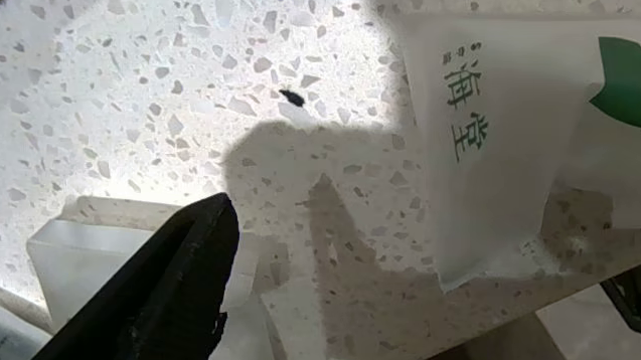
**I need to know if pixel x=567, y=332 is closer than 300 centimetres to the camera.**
Yes.

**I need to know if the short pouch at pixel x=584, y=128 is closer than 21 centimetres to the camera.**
Yes.

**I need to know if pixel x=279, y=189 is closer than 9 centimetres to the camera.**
No.

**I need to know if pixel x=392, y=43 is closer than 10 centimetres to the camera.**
No.

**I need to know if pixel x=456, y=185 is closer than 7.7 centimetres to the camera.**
No.

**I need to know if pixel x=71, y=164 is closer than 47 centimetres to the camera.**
Yes.

